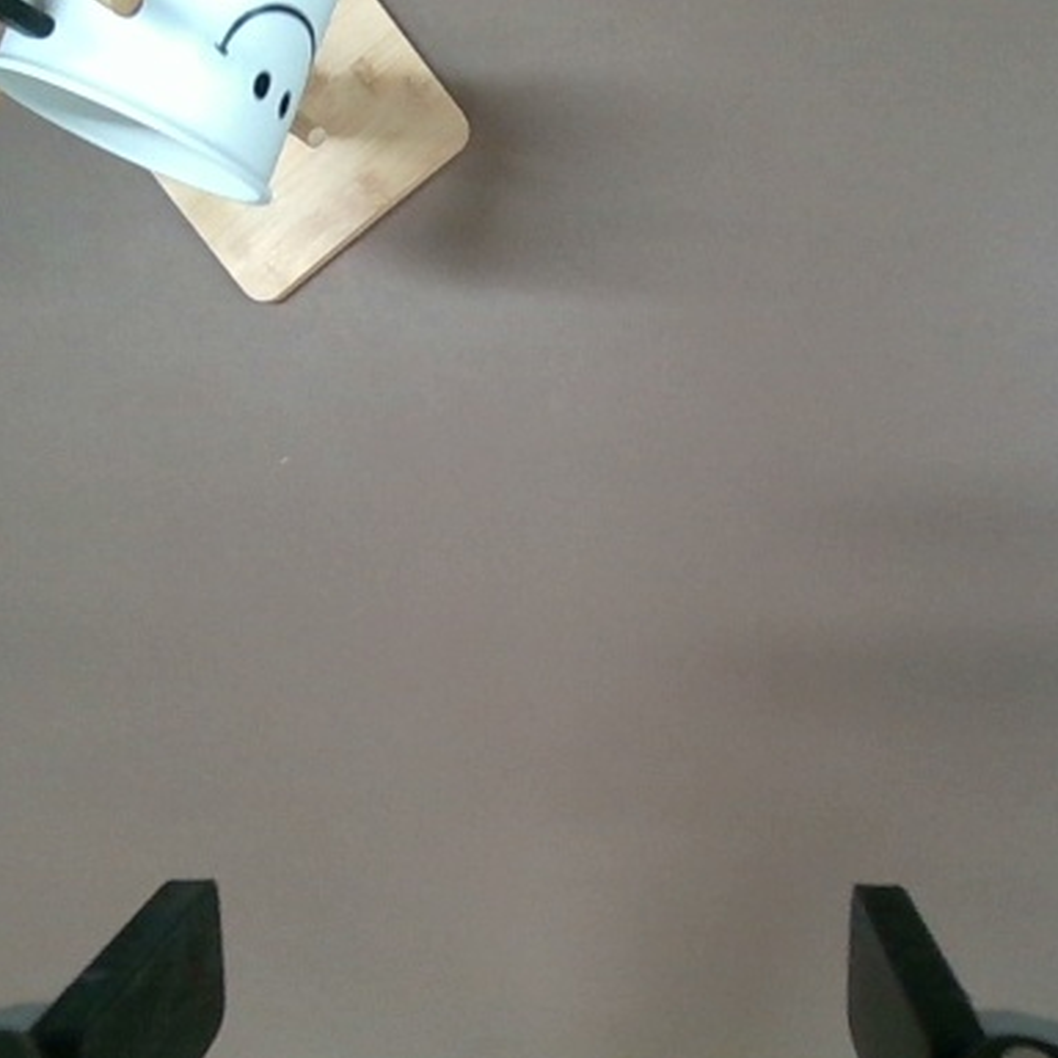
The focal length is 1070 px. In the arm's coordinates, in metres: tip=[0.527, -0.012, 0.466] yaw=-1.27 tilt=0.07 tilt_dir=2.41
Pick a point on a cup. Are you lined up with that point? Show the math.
Cup: at (188, 86)
Going straight down, the gripper lands at: (634, 545)
Error right in the image ≈ -0.125 m
Error up in the image ≈ 0.181 m
Image right, in the arm's axes = (cos(yaw), sin(yaw)) = (cos(-1.27), sin(-1.27)) = (0.296, -0.955)
Image up, in the arm's axes = (-sin(yaw), cos(yaw)) = (0.955, 0.296)
Move = error right × image right + error up × image up = -0.125 × (0.296, -0.955) + 0.181 × (0.955, 0.296) = (0.136, 0.173) m
Goal = tip + move = (0.527, -0.012) + (0.136, 0.173) = (0.663, 0.161) m
Length of the move = √(0.136² + 0.173²) = 0.220 m
Lined up (within 0.02 m)? 0.220 ≥ 0.02, so no
